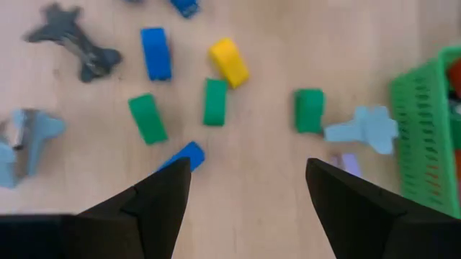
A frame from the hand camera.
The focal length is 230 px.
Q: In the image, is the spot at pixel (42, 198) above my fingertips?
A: No.
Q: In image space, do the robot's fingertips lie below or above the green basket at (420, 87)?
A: The robot's fingertips appear below the green basket at (420, 87) in the picture.
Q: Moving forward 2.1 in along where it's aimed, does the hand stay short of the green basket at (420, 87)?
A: Yes.
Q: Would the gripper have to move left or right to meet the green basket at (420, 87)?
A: Right, no doubt.
